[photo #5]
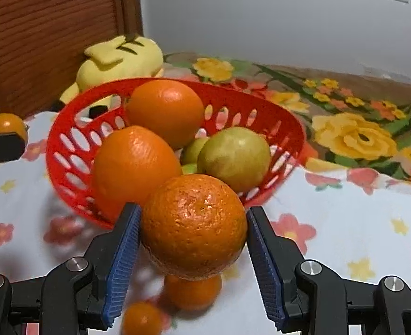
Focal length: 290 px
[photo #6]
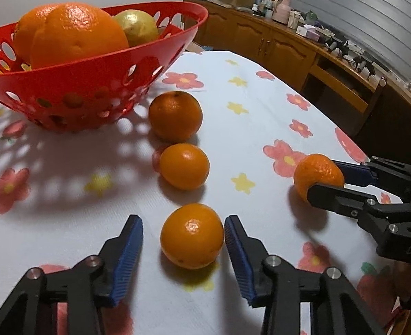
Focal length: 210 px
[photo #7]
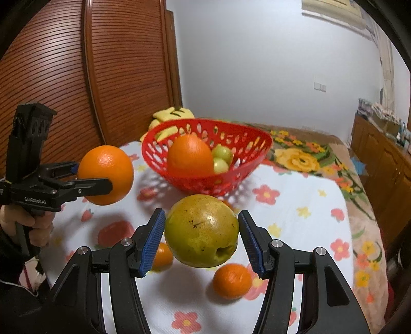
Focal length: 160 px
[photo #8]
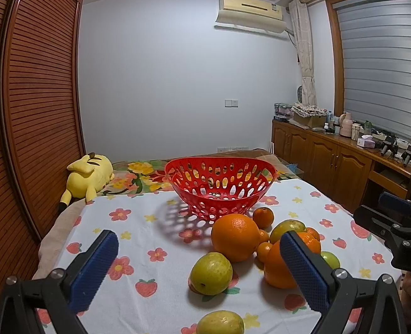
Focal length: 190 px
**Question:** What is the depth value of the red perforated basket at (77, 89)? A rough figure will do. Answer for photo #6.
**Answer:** 99 mm

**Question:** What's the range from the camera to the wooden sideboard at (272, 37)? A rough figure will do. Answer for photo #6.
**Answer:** 1204 mm

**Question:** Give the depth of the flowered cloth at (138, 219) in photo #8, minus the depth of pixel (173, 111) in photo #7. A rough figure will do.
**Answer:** -732 mm

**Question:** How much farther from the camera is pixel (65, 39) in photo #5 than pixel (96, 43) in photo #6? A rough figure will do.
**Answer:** 795 mm

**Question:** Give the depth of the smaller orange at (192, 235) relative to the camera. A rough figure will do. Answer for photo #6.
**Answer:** 101 mm

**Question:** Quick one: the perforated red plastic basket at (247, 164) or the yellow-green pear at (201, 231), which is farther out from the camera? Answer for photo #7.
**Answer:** the perforated red plastic basket

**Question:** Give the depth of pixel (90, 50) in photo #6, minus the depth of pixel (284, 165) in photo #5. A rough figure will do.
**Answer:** -148 mm

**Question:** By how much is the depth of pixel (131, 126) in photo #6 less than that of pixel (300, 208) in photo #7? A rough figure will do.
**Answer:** 59 mm

